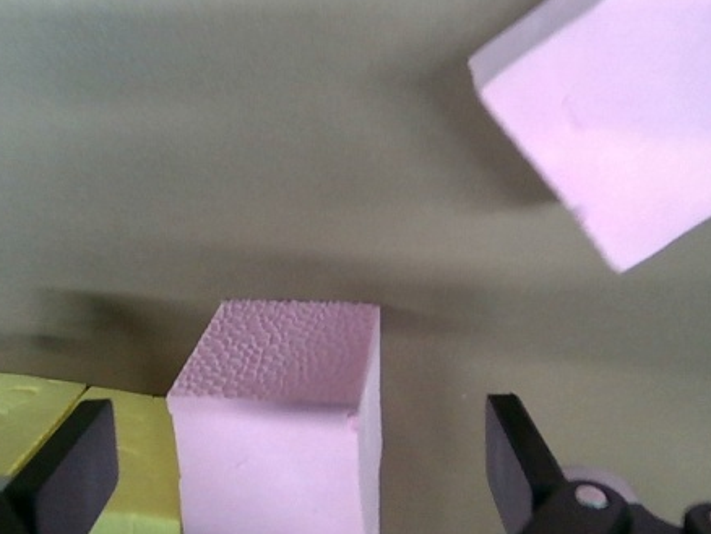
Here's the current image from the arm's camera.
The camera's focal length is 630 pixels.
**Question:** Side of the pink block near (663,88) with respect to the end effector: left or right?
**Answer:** right

